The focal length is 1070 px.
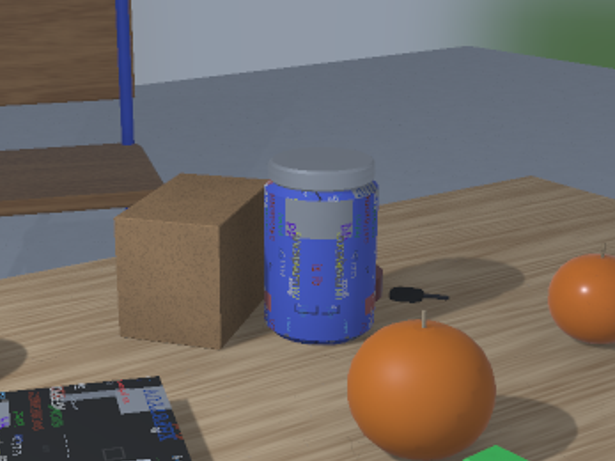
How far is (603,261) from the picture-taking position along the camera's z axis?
0.778 metres

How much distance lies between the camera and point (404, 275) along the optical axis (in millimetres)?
926

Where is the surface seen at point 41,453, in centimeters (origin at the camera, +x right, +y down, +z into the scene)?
(-14.7, 12.3, 57.8)

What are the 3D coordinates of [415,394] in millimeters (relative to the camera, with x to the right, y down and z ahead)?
(58, 89, 589)

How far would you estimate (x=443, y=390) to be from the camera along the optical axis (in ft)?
1.935

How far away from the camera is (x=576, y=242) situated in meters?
1.018

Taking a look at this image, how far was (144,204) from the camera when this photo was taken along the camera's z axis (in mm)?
792

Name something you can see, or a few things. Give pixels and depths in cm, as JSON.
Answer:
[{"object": "jar", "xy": [319, 245], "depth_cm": 75.4}, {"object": "box", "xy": [192, 259], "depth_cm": 75.5}]

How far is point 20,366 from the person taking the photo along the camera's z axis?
73.7cm

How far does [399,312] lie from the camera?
84.6 centimetres

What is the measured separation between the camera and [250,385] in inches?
28.22
